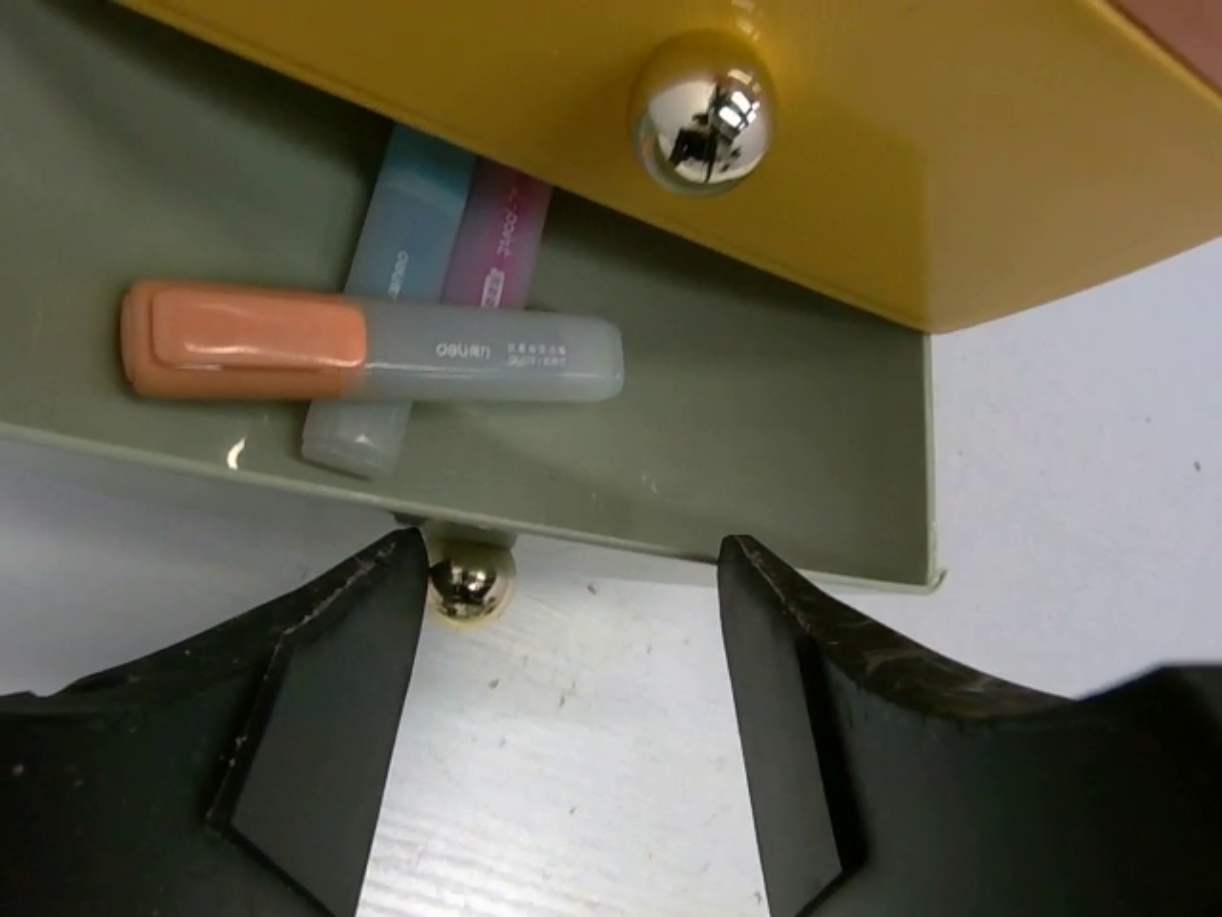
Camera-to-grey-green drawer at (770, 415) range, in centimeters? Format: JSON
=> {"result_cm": 21}
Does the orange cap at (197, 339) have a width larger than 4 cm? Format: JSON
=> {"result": false}
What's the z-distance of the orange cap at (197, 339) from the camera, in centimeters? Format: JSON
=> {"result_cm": 16}
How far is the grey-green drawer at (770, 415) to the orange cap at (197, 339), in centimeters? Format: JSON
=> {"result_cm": 14}
